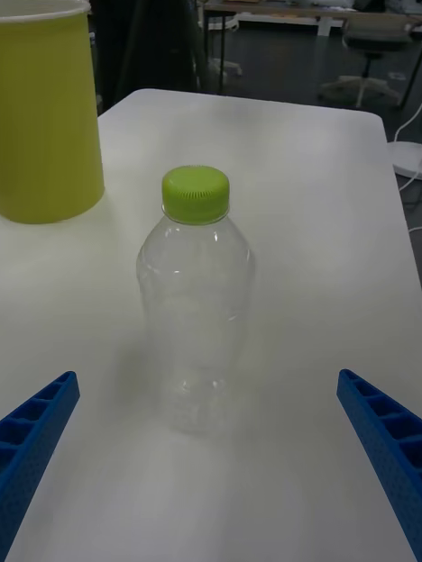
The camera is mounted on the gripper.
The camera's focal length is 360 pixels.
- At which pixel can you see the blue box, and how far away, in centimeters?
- not in the image
- Range to pixel 400,320?
- 36.8 cm
